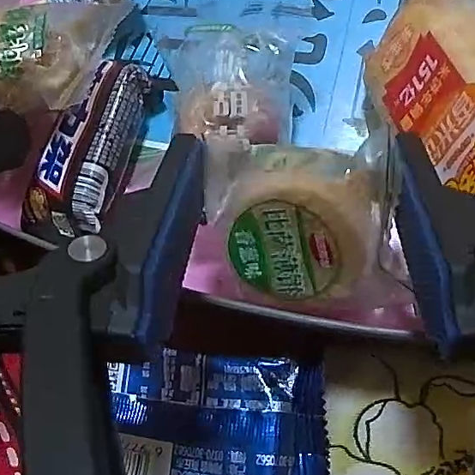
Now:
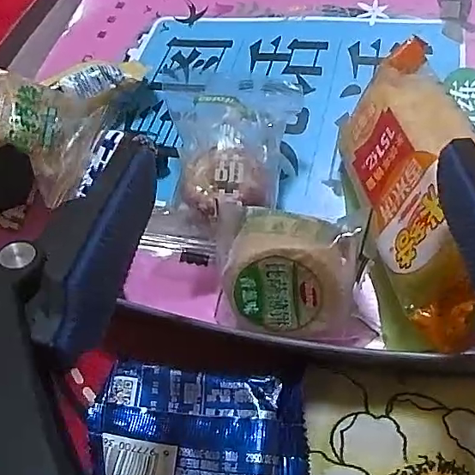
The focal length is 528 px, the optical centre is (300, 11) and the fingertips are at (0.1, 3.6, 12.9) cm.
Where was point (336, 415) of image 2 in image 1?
[361, 402]
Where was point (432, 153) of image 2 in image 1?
out of view
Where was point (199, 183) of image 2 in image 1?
[196, 118]
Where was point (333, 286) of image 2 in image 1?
[350, 237]
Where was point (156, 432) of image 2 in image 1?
[147, 425]
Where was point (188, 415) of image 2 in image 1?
[186, 405]
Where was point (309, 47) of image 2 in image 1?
out of view
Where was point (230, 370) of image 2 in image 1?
[235, 351]
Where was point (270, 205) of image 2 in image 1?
[281, 143]
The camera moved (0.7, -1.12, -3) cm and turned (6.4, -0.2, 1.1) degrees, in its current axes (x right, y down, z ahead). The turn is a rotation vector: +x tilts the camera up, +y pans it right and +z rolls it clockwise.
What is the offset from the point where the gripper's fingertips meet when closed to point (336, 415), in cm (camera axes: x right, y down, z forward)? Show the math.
Same point in image 1: (361, 402)
Lens distortion: too large to triangulate
Depth: about 12.6 cm
Right of the camera: about 1.1 cm
Down from the camera: about 12.3 cm
From the fingertips = (right, down, depth) - fingertips = (1.1, 12.3, 12.6) - (0.1, 3.6, 12.9) = (1.0, 8.7, -0.3) cm
Is that point where the fingertips would close? no
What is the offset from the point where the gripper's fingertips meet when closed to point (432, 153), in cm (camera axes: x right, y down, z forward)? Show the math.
Same point in image 1: out of view, so can't triangulate
Depth: about 14.5 cm
Right of the camera: about 3.8 cm
Down from the camera: about 4.1 cm
From the fingertips = (right, down, depth) - fingertips = (3.8, 4.1, 14.5) - (0.1, 3.6, 12.9) = (3.7, 0.5, 1.6) cm
Is that point where the fingertips would close? maybe
